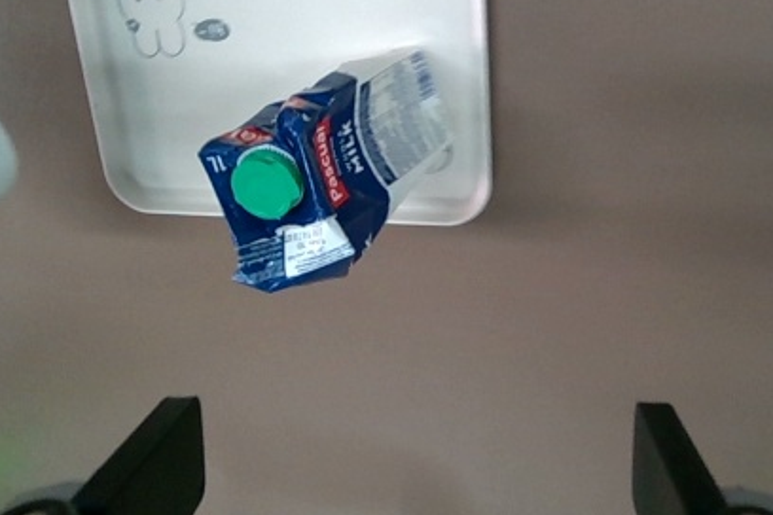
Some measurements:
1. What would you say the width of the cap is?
0.034 m
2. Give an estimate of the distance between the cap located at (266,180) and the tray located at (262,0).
0.213 m
